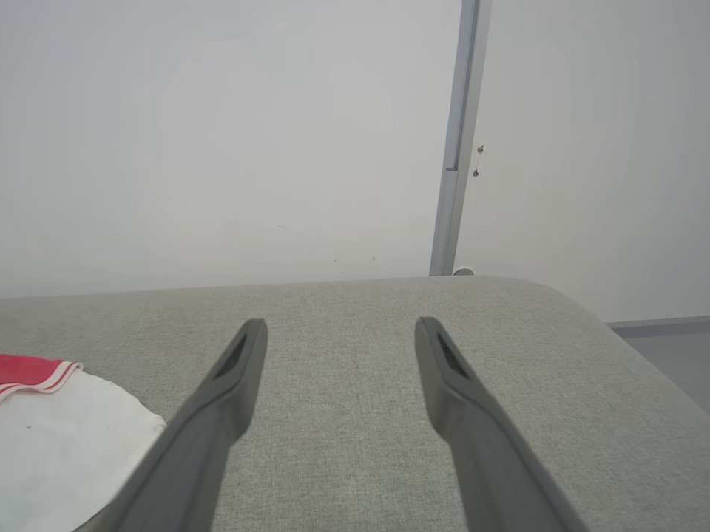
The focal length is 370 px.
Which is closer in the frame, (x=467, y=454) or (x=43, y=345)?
(x=467, y=454)

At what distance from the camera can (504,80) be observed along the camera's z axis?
1.821 feet

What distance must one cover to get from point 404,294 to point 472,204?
0.964 ft

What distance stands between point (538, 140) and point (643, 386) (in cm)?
43.1

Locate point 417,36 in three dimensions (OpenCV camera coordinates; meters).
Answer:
(0.083, -0.307, 0.493)

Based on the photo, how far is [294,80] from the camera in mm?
489

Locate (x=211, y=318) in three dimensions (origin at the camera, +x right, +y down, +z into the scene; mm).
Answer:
(-144, 54, 362)

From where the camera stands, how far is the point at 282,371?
29.6cm

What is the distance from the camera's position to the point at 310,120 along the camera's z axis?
514 mm

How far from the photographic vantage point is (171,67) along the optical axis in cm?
45.3

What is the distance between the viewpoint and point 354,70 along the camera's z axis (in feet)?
1.63

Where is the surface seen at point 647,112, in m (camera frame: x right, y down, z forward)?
(0.483, -0.254, 0.619)

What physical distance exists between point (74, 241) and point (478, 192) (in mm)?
649

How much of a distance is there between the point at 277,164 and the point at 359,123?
13.3cm

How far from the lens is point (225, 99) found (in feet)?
1.58

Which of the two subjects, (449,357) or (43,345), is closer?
(449,357)

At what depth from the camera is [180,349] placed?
12.38 inches

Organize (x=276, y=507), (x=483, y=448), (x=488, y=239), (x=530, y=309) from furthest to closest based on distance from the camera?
(x=488, y=239), (x=530, y=309), (x=276, y=507), (x=483, y=448)

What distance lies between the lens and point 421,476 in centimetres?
22.4

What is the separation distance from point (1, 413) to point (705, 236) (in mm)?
1091

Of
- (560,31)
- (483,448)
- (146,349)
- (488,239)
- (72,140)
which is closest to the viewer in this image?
(483,448)

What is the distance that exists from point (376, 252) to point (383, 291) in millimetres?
206

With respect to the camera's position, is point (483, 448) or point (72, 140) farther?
point (72, 140)
